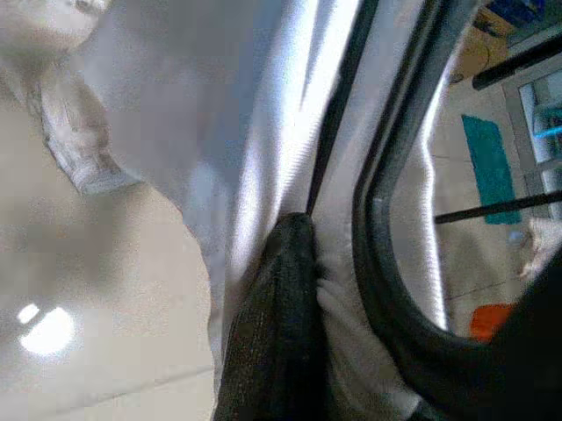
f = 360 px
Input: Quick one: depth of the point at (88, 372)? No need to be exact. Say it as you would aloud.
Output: Sixty-four centimetres.
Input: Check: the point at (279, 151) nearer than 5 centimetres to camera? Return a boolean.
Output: False
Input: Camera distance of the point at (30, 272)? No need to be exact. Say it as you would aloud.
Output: Sixty-two centimetres.
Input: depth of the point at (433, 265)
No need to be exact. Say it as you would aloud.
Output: Seven centimetres.
